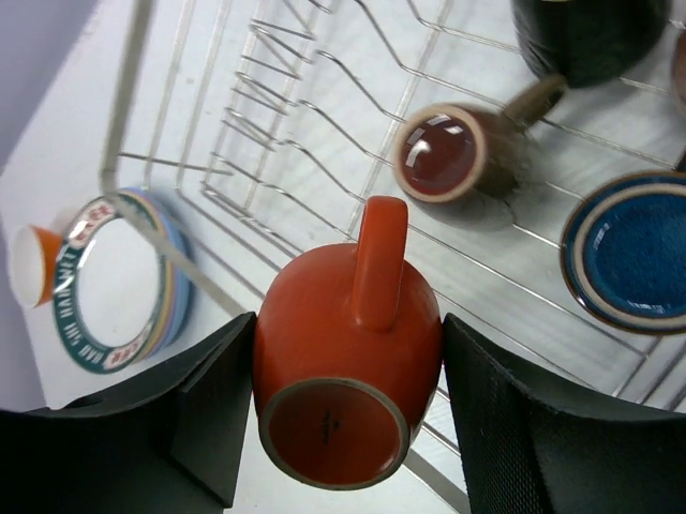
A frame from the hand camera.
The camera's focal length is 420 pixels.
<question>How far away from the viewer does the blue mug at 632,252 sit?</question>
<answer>About 14.9 cm</answer>
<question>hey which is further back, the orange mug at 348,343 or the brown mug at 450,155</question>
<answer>The brown mug</answer>
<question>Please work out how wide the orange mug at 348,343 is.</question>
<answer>About 5.6 cm</answer>
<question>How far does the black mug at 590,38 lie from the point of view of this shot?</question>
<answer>About 17.6 cm</answer>
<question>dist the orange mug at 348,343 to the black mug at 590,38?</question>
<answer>About 16.8 cm</answer>
